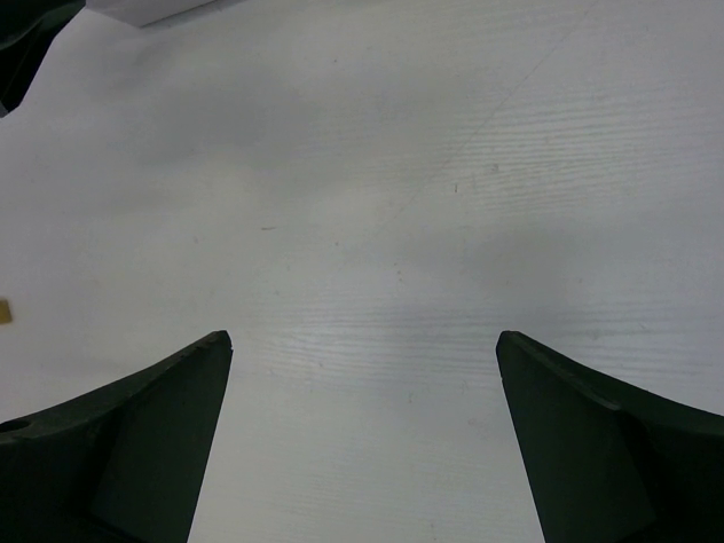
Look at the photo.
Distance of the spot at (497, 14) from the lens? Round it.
Its depth is about 0.24 m.
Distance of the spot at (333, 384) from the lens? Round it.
Its depth is about 0.30 m.
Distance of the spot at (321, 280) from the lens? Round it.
Its depth is about 0.30 m.
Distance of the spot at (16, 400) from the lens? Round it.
Its depth is about 0.43 m.
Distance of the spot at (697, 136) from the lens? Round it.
Its depth is about 0.21 m.
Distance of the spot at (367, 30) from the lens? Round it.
Its depth is about 0.26 m.
